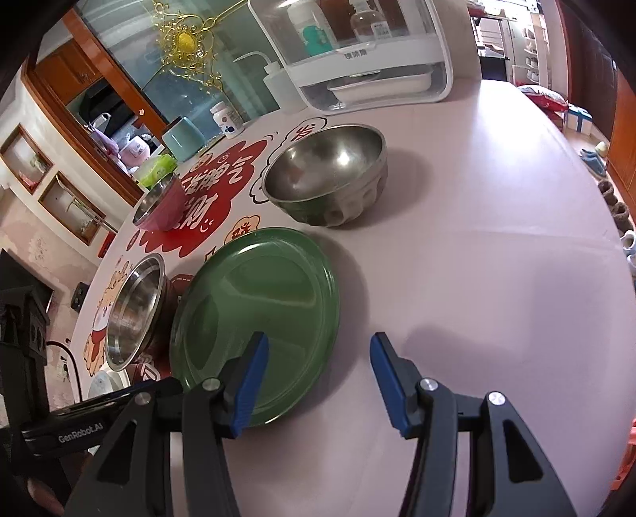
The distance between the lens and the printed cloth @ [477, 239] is 15.4 cm.
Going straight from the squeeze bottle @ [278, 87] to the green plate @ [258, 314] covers 46.1 cm.
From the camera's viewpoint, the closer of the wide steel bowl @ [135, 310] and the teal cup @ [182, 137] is the wide steel bowl.
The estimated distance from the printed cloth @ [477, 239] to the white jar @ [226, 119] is 58.2 cm.
